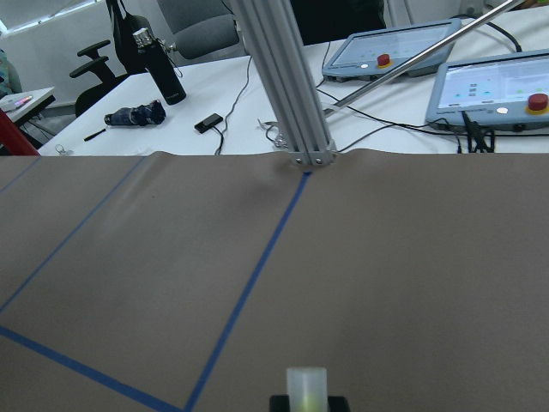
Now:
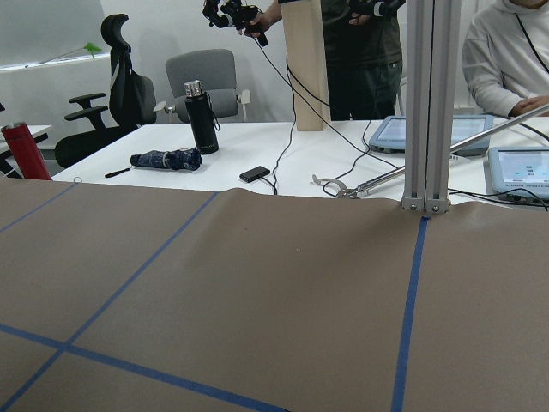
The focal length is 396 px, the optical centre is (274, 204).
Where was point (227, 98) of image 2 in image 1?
[225, 26]
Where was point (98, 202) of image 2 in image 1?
[50, 177]
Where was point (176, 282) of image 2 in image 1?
[81, 258]
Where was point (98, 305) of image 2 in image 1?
[20, 283]
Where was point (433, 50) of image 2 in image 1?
out of view
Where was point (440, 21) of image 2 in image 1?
out of view
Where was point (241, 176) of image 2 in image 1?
[196, 127]
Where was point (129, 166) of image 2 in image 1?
[105, 127]
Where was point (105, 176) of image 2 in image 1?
[84, 140]
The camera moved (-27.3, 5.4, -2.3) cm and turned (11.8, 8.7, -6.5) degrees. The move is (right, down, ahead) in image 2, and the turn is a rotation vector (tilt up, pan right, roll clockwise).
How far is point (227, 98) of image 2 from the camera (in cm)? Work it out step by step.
Same point in image 1: (225, 26)
Lens distortion: small
Corrected for the turn = (225, 26) rotated by (-11.8, -8.7, 6.5) degrees = (183, 106)
Parallax in x = 183 - 227 = -44 px
Pixels from centre = 183 - 274 = -91 px
Depth = (focal length * move right - pixels from centre * move ahead) / parallax = (396 * (-27.3) - (-91) * (-2.3)) / (-44) = (-10810.8 - 209.3) / (-44) = -11020.1 / (-44) = 250.5 cm
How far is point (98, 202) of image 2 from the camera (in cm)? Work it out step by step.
Same point in image 1: (50, 177)
Lens distortion: small
Corrected for the turn = (50, 177) rotated by (-11.8, -8.7, 6.5) degrees = (-37, 229)
Parallax in x = -37 - 98 = -135 px
Pixels from centre = -37 - 274 = -311 px
Depth = (focal length * move right - pixels from centre * move ahead) / parallax = (396 * (-27.3) - (-311) * (-2.3)) / (-135) = (-10810.8 - 715.3) / (-135) = -11526.1 / (-135) = 85.4 cm
